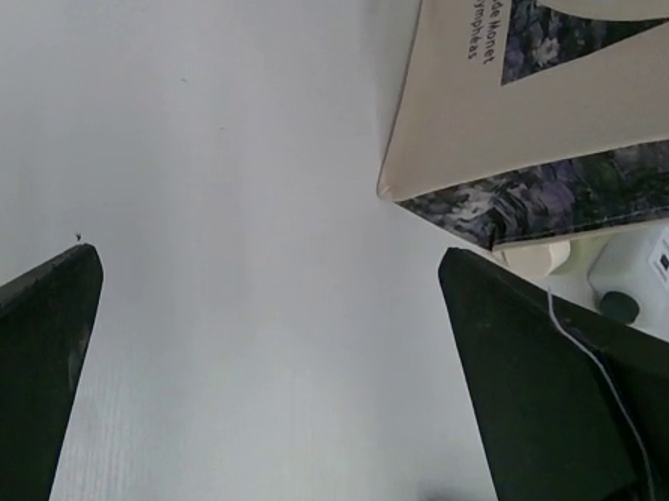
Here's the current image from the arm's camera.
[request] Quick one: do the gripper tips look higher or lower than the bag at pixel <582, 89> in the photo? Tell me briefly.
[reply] The gripper tips are lower in the photo.
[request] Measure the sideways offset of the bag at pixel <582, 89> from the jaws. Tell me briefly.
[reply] 204 millimeters right, more or less.
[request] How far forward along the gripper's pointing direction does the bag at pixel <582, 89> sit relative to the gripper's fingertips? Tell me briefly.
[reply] Approximately 227 millimeters.
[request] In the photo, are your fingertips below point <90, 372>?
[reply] No.
